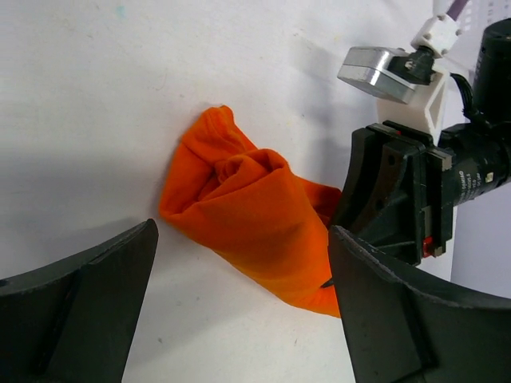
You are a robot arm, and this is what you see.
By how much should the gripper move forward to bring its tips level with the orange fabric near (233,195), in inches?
0.7in

